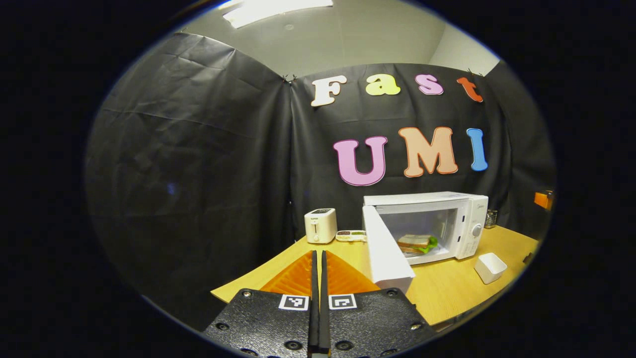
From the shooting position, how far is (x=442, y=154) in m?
0.65

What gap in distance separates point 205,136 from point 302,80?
3.429 feet

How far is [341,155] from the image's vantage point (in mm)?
899

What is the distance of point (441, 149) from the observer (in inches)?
25.83

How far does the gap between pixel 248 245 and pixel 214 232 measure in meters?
0.18

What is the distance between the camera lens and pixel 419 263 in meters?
0.36

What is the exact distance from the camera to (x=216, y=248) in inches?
17.73

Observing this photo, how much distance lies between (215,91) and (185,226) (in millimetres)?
627

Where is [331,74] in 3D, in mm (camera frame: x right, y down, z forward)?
(109, -960, 992)

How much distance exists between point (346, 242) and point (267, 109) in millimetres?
938

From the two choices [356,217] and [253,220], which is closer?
[253,220]

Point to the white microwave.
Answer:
(464, 214)

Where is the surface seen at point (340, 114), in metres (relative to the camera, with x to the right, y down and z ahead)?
(0.143, -0.477, 0.911)

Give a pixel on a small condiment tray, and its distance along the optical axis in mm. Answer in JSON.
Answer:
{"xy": [351, 235], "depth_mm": 760}

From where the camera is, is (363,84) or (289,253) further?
(363,84)

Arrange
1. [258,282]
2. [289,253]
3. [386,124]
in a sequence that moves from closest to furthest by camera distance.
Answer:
[258,282]
[289,253]
[386,124]

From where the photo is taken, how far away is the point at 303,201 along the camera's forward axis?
0.96 metres

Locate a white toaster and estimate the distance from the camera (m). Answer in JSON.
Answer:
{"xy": [320, 225], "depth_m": 0.691}

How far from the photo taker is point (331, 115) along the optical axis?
934mm

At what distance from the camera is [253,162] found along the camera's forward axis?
0.70 meters
